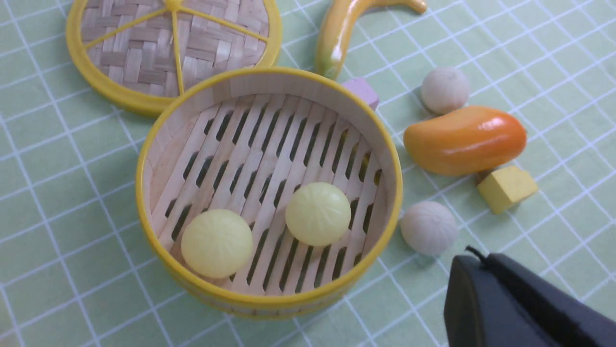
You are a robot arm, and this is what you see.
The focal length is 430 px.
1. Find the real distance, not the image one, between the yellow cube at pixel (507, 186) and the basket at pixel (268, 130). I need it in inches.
Roughly 9.3 in in a straight line.
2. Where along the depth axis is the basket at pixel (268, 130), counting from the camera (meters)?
The camera is 0.423 m from the basket at pixel (268, 130).
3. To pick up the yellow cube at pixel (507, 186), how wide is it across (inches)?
My estimate is 1.9 in.
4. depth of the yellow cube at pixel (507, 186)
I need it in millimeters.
Close to 419 mm.
